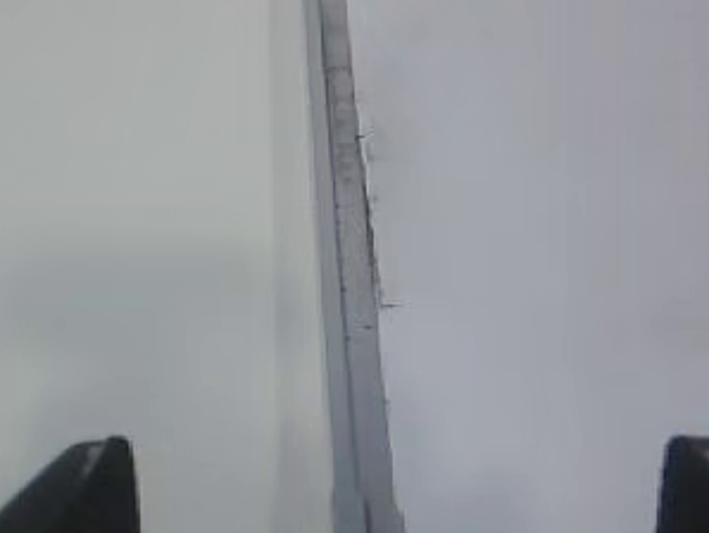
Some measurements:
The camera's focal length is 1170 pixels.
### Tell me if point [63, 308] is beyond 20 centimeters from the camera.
Yes.

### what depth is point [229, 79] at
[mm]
Roughly 444 millimeters.

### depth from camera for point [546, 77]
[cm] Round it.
Roughly 43 centimeters.

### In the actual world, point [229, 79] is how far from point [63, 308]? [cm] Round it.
Roughly 12 centimeters.

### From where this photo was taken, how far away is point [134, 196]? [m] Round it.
Roughly 0.41 meters.

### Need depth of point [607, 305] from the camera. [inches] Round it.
Roughly 14 inches.

